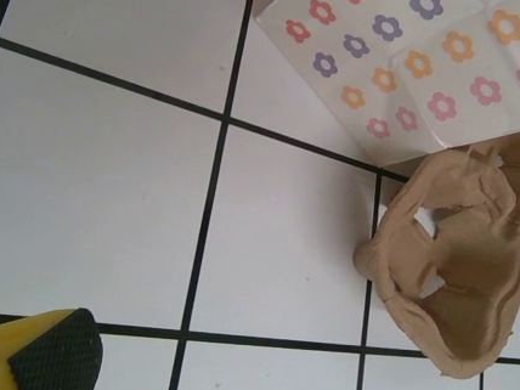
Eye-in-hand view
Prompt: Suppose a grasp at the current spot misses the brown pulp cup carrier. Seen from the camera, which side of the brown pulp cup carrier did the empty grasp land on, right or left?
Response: left

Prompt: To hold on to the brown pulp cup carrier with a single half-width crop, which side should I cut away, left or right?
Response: left

